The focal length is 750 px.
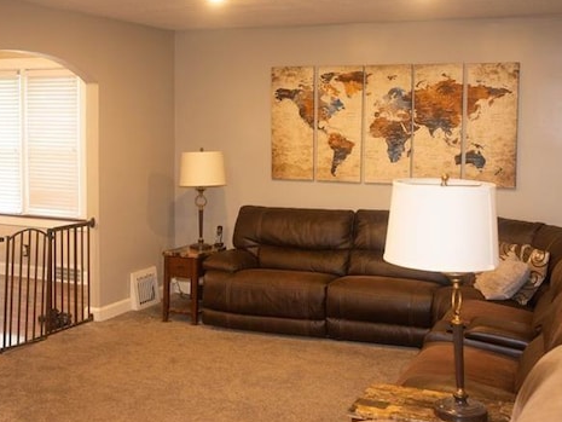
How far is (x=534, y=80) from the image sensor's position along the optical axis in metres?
5.89

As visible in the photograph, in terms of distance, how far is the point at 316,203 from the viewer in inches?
262

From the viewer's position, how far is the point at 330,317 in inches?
221

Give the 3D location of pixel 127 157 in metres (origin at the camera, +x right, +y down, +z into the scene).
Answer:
(-1.33, -0.46, 6.41)

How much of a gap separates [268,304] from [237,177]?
5.24ft

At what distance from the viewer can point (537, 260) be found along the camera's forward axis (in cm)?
500

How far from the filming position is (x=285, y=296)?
18.6 ft

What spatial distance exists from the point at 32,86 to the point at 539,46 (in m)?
5.04

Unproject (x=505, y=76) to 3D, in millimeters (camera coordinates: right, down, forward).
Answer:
(1778, -1062, 5932)

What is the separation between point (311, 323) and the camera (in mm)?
5648

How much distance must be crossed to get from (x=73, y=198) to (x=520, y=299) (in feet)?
15.5

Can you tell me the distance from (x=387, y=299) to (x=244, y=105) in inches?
93.3

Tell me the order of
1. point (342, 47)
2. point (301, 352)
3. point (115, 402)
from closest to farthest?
point (115, 402) → point (301, 352) → point (342, 47)

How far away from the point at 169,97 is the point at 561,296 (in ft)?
14.4

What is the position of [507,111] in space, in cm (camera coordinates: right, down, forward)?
(179, -79, 596)

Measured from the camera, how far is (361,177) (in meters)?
6.44

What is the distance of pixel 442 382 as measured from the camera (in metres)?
3.25

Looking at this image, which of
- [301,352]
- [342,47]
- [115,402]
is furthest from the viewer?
[342,47]

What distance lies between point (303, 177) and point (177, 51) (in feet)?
5.65

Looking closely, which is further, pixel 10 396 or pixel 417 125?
pixel 417 125

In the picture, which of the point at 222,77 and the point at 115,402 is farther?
the point at 222,77

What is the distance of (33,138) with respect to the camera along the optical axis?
790 centimetres

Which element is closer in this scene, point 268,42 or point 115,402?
point 115,402
